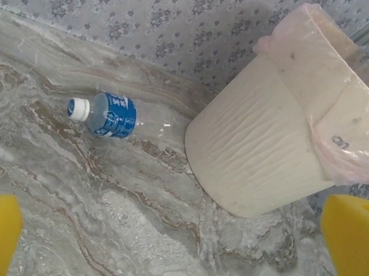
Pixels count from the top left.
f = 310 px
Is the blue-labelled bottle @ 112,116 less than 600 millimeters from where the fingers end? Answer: Yes.
